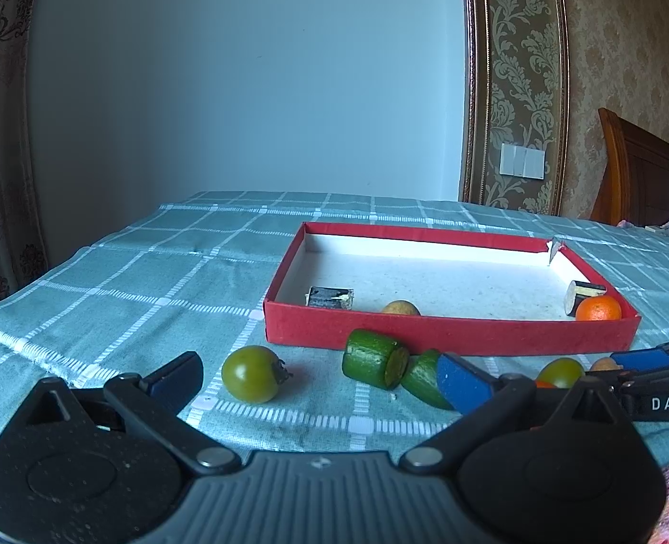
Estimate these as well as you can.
Looking at this photo, is the spot at [434, 55] farther from the camera than the spot at [289, 351]? (Y/N)
=> Y
Of the two, the spot at [29, 293] and the spot at [41, 208], which one is farther back? Answer in a sentence.
=> Of the spot at [29, 293] and the spot at [41, 208], the one sitting further away is the spot at [41, 208].
The spot at [135, 265]: less than 56 cm from camera? (Y/N)
=> Y
Depth to the spot at [385, 289], please. Answer in a sentence.
=> In camera coordinates, the spot at [385, 289] has a depth of 32.3 cm.
What is the distance between the camera and the spot at [263, 21]? Answer in a sentence.
=> The camera sees the spot at [263, 21] at a depth of 72.5 cm.
